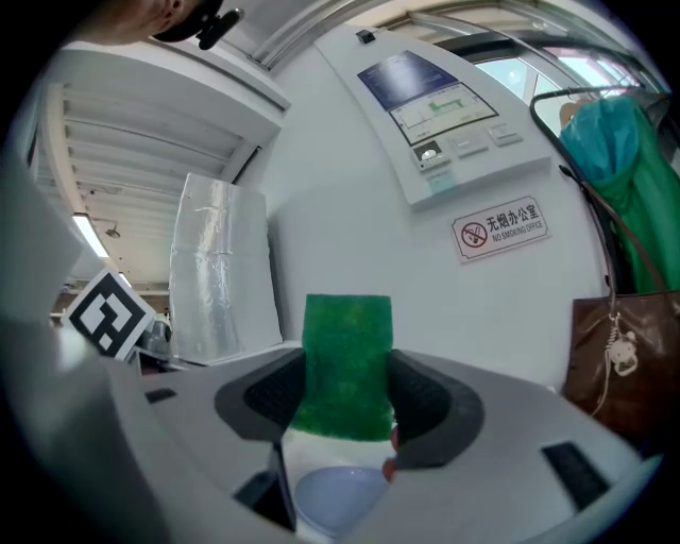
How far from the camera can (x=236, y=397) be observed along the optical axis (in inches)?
1.81

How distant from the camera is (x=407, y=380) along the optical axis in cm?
7.8

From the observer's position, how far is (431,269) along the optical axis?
0.389m

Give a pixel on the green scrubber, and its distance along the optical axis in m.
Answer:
(345, 367), 0.098 m

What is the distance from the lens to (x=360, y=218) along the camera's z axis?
1.684ft

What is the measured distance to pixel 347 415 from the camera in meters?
0.087

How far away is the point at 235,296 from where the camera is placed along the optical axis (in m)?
0.484

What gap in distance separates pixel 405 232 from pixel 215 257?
616 millimetres

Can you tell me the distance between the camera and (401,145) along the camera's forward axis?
0.401m

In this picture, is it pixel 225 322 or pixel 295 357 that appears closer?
pixel 295 357

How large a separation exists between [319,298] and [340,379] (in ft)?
0.192

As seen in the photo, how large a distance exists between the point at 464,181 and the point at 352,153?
1.412 ft

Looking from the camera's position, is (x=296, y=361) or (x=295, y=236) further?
(x=295, y=236)

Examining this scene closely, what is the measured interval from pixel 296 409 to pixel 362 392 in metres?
0.045

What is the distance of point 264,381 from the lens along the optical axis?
6.2cm

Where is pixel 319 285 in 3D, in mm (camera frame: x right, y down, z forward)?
(-95, 52, 586)

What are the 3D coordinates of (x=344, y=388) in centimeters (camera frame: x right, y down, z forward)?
(0.0, 7.9, 9.4)

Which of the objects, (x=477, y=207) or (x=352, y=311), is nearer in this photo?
(x=352, y=311)
